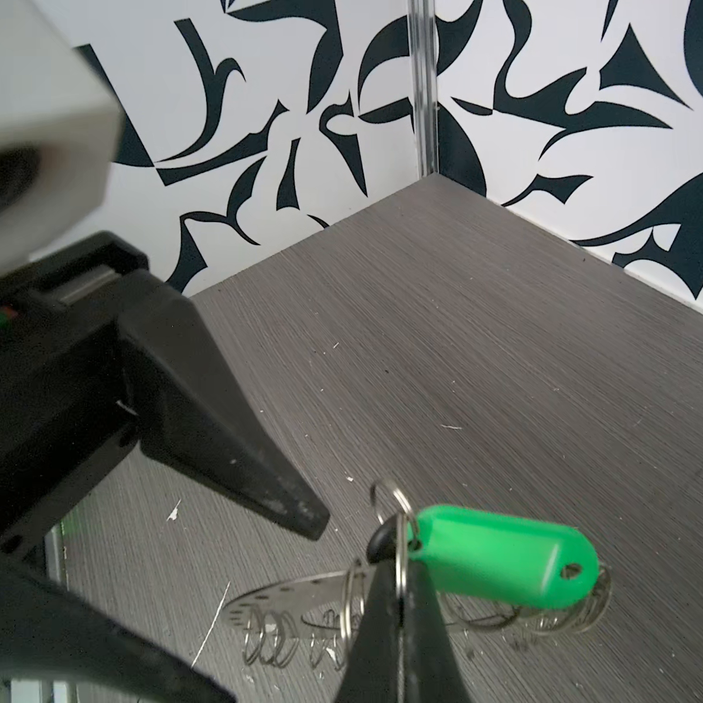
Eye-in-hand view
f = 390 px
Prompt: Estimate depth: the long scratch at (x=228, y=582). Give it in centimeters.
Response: 34.7 centimeters

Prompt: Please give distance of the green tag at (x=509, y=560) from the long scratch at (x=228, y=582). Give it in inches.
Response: 13.4 inches

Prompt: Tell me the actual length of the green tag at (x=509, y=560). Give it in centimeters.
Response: 4.4 centimeters

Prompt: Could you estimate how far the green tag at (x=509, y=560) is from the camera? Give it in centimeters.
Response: 9.3 centimeters

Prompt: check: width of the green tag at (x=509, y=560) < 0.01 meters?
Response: no

